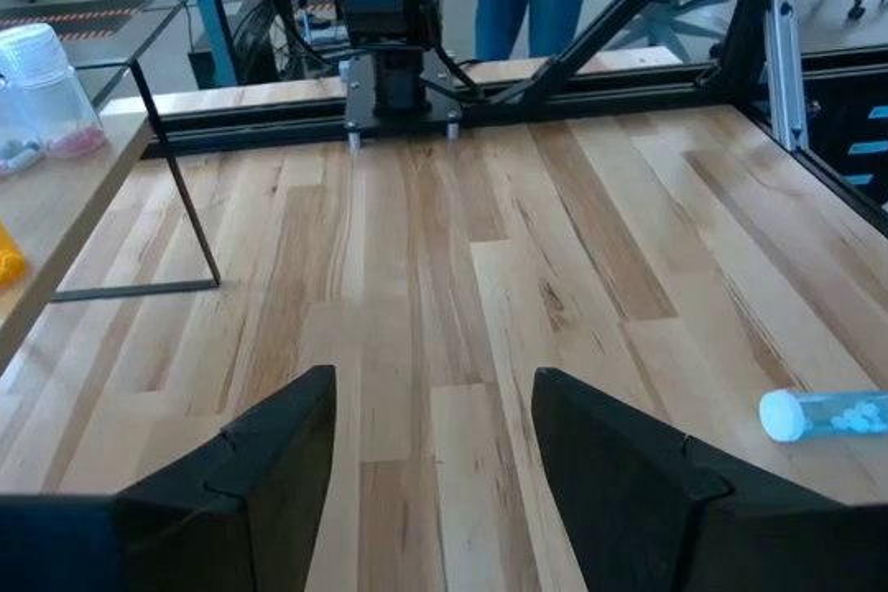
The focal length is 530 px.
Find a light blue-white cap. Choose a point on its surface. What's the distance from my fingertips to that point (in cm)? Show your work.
Where the fingertips would meet: at (446, 393), depth ≈ 11.0 cm
Light blue-white cap: at (781, 416), depth ≈ 28.5 cm
Ahead = object depth - fingertip depth = 28.5 - 11.0 = 17.5 cm
Right of the fingertips ≈ 19.8 cm
Down from the fingertips ≈ 4.4 cm
Straight-line distance = √(ahead² + right² + down²) = √(17.5² + 19.8² + 4.4²) = 26.8 cm
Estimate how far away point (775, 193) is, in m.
0.45
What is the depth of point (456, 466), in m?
0.30
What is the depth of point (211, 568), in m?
0.05
